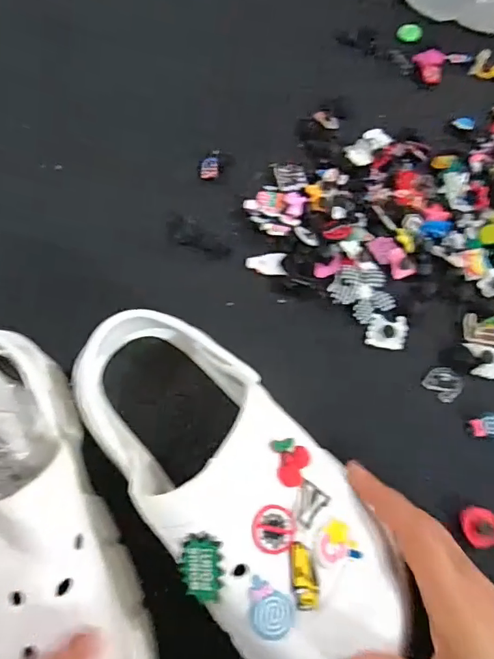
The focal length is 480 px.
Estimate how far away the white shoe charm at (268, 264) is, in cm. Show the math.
Edges: (245, 266), (283, 265)
Physical size ≈ 3.4 cm
Size in the image = √((283 − 245)² + (266 − 265)²) = 38 px
Distance = focal length × physical size ÷ size in the image = 480 × 3.4 ÷ 38 = 42.9 cm
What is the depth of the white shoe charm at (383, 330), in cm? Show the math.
Edges: (364, 333), (408, 333)
Physical size ≈ 3.7 cm
Size in the image = 408 − 364 = 44 px
Distance = focal length × physical size ÷ size in the image = 480 × 3.7 ÷ 44 = 40.4 cm
